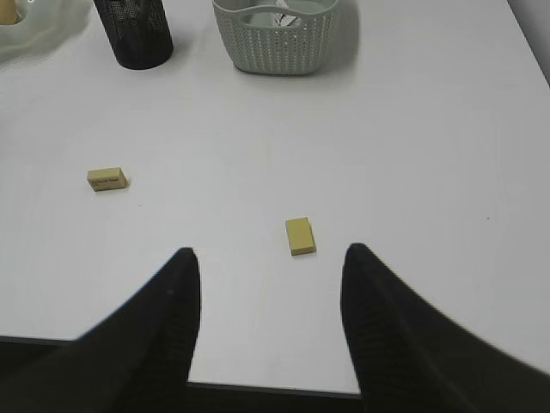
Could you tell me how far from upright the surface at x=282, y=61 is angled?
roughly 7°
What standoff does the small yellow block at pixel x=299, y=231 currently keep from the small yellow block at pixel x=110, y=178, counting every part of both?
roughly 170 mm
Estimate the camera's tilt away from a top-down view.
roughly 35°
